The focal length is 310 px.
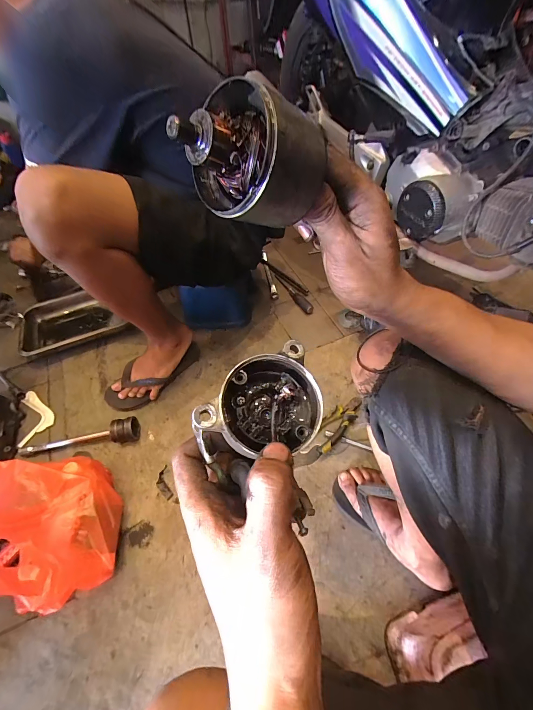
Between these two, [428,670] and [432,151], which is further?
[432,151]

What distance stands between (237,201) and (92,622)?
0.719m

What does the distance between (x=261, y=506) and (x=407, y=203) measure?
2.449 feet

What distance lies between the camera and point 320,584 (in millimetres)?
563

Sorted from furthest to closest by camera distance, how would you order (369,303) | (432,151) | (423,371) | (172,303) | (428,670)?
(172,303) > (432,151) > (428,670) > (423,371) > (369,303)

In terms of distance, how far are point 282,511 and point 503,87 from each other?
834mm

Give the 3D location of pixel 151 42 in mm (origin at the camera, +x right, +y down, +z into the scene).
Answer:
(-260, -706, 708)

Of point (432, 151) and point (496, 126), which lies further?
point (432, 151)

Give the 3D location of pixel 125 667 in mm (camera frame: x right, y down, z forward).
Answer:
(-230, 509, 511)

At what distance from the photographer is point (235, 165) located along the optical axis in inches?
5.98

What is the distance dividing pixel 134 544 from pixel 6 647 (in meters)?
0.233

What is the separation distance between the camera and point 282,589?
0.136m

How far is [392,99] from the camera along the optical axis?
75.3 centimetres

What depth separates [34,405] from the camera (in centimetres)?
81.4

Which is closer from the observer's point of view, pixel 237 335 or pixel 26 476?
pixel 26 476

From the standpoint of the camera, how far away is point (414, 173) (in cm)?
70.6

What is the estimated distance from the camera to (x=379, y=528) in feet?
1.864

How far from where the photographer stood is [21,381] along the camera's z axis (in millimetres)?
870

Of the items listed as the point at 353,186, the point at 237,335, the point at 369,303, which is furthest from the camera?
the point at 237,335

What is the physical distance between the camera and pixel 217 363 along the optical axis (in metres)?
0.863

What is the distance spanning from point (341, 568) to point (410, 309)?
0.539 m

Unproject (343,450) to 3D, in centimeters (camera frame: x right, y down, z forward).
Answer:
(17.3, 21.5, 70.6)

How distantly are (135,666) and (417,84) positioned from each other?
1.160 meters
